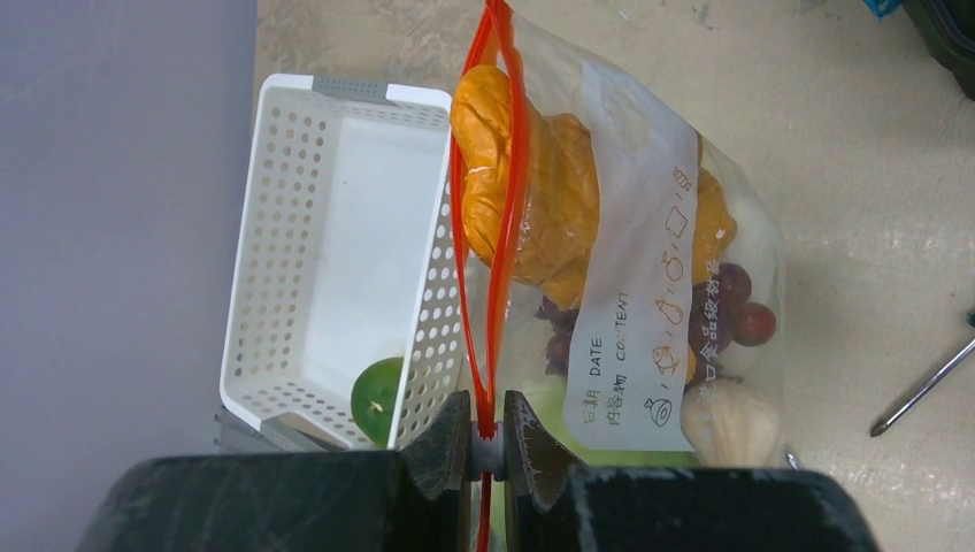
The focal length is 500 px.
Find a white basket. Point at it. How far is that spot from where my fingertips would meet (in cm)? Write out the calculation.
Where the fingertips would meet: pixel (488, 405), depth ≈ 14.6 cm
White basket: pixel (343, 301), depth ≈ 48.8 cm
Forward = object depth − fingertip depth = 48.8 − 14.6 = 34.2 cm
Right of the fingertips ≈ -14.7 cm
Down from the fingertips ≈ -1.7 cm
Straight-line distance = √(forward² + right² + down²) = √(34.2² + (-14.7)² + (-1.7)²) = 37.3 cm
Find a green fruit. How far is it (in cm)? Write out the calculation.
Pixel: (377, 384)
Edges: (366, 435), (381, 360)
Apparent span = √((381 − 366)² + (435 − 360)²) = 76 px
Physical span ≈ 6.2 cm
Distance from the camera = focal length × physical span / apparent span = 500 × 6.2 / 76 = 40.8 cm
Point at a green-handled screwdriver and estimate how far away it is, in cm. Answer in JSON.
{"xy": [926, 384], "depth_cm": 26.1}
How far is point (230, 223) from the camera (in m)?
0.58
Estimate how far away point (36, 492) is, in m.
0.46
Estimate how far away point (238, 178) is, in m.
0.58
